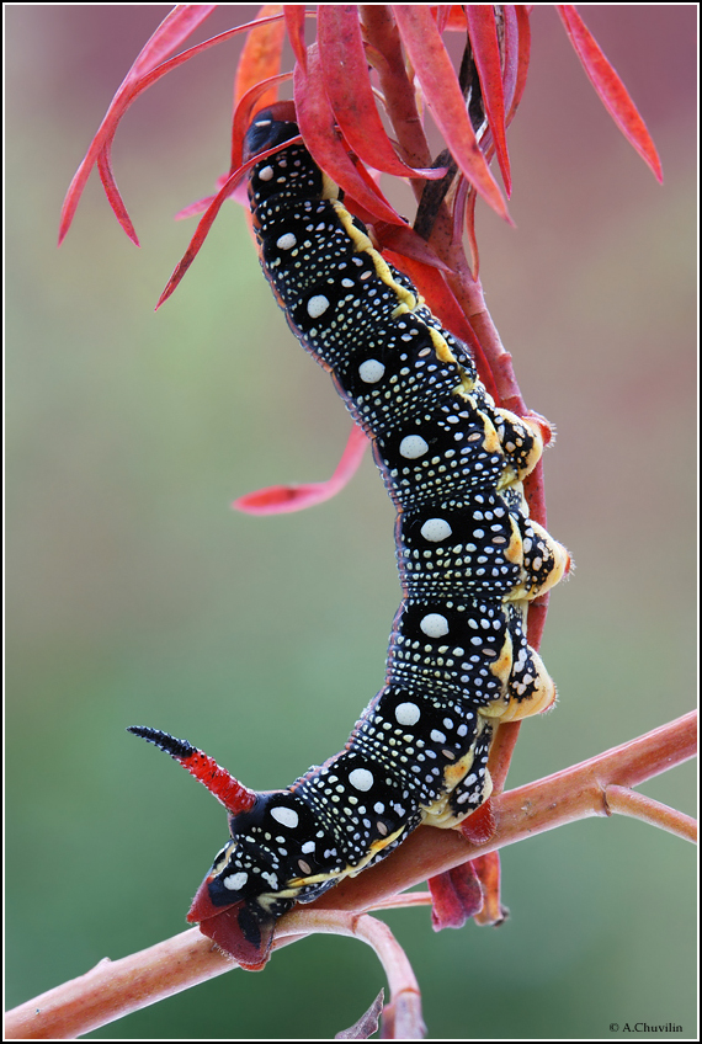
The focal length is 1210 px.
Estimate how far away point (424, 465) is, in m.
0.098
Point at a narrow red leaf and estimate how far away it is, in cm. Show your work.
Pixel: (121, 108)
Edge pixels: (59, 244), (278, 15)
Size in pixels = √((278 - 59)² + (244 - 15)²) = 317 px
Actual size ≈ 2.4 cm
Distance from the camera = focal length · actual size / size in pixels = 1210 · 2.4 / 317 = 9.2 cm
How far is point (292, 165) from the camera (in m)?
0.098
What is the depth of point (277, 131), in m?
0.097
